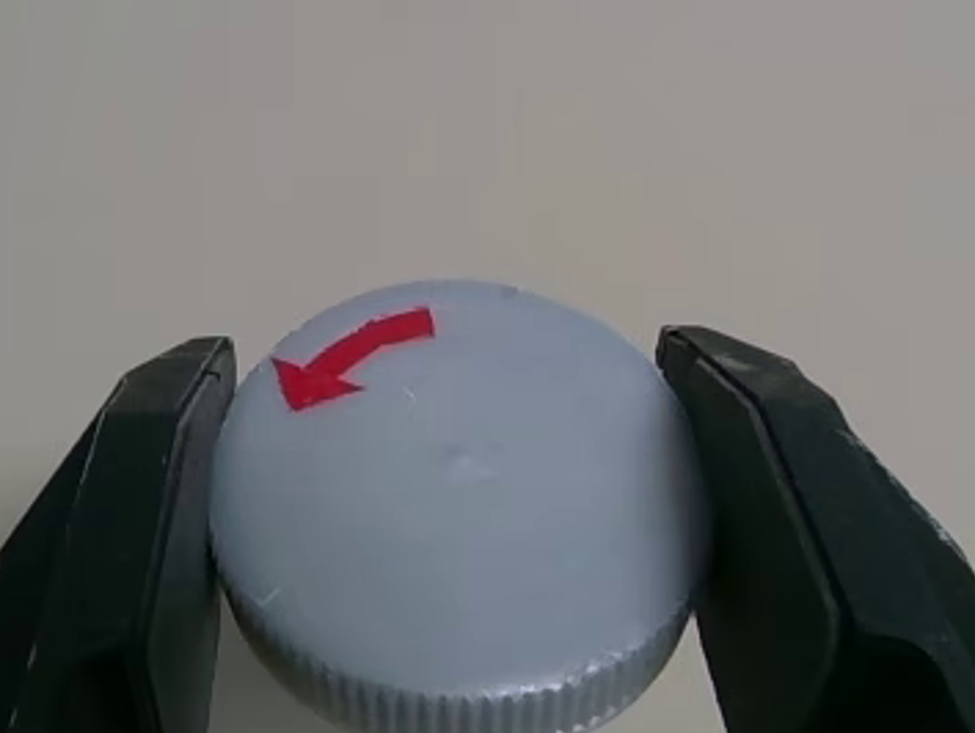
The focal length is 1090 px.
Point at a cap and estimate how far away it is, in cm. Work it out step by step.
Position in the image: (458, 505)
Edges: (213, 518), (706, 518)
Apparent span = 706 - 213 = 493 px
Real span ≈ 4.7 cm
Distance = focal length * real span / apparent span = 1090 * 4.7 / 493 = 10.4 cm
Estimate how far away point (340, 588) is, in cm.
9.6
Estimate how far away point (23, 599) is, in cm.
8.2
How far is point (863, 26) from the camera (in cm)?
23.8
